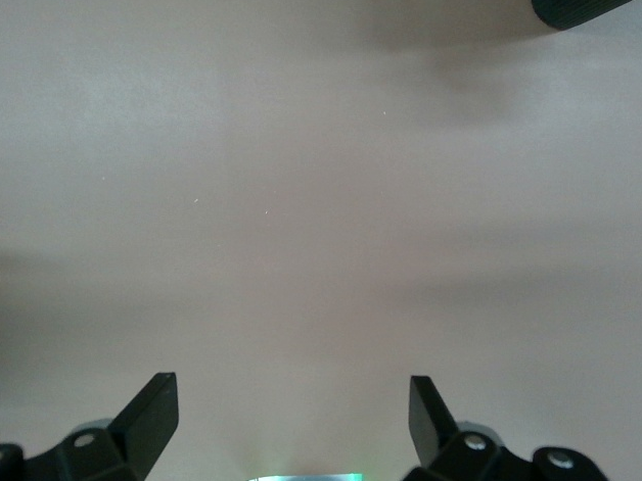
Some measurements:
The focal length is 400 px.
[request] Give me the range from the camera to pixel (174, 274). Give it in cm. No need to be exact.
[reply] 58
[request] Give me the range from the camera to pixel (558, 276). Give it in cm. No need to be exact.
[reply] 57
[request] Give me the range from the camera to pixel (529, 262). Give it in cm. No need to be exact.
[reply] 57
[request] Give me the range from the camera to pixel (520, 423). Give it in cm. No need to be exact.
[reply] 63
